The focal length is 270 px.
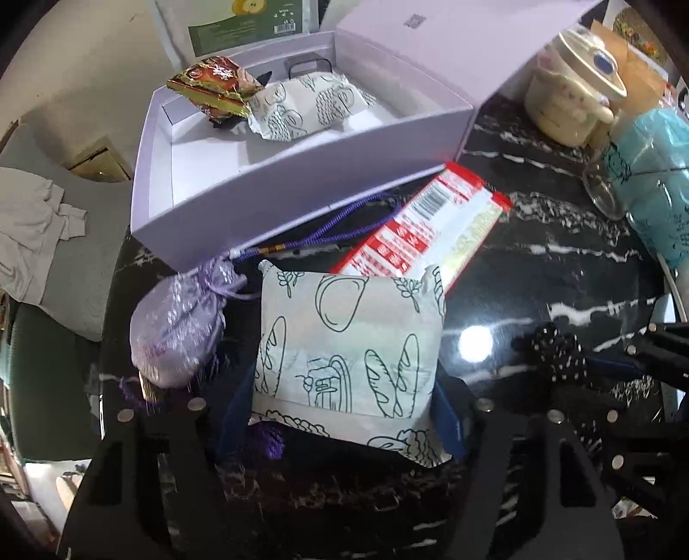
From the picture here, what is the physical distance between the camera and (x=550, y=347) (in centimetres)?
12.6

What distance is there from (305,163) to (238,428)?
12.4 centimetres

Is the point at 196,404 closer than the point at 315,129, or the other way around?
the point at 196,404

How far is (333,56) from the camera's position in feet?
0.804

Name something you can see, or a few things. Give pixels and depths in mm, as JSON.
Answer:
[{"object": "bread-print packet", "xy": [349, 344], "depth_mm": 96}, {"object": "open lilac box", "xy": [301, 181], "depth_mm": 137}]

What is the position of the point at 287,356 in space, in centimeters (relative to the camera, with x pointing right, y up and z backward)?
(-2.1, -3.0, -9.7)

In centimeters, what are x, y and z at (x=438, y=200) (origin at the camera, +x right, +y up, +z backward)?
(6.4, 5.2, -16.3)

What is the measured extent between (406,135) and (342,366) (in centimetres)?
13.1

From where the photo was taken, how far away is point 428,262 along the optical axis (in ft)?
0.478

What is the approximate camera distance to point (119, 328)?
0.473 ft

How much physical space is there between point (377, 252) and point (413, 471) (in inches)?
4.94

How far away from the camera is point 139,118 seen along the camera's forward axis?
444 mm

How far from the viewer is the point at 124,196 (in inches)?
21.86

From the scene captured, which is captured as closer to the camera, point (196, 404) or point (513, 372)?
point (196, 404)

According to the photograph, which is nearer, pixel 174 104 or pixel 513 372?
pixel 513 372

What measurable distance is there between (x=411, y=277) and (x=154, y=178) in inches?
7.50

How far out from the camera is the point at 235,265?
15.9 cm

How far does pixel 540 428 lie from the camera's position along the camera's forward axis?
0.058 metres
